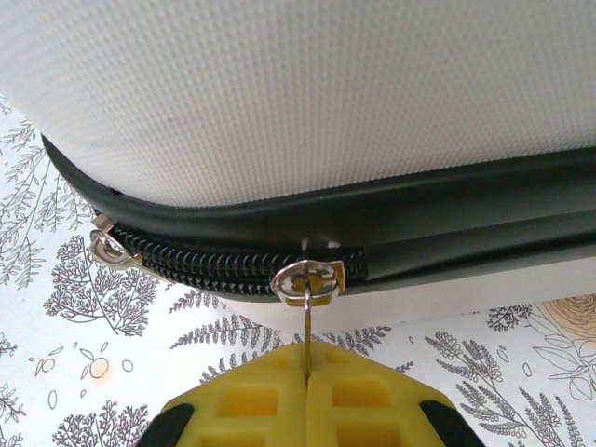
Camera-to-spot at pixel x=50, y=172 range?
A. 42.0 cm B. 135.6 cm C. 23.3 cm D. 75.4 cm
C
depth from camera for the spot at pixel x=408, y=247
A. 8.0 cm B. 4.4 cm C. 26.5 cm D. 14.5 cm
A
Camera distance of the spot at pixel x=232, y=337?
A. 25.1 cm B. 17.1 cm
B
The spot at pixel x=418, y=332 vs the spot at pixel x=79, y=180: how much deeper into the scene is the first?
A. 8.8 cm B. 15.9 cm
A
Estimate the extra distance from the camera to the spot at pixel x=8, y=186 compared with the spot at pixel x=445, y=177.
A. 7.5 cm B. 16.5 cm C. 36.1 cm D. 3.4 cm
B
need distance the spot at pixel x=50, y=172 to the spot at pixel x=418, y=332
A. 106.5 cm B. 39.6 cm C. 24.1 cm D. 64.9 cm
C
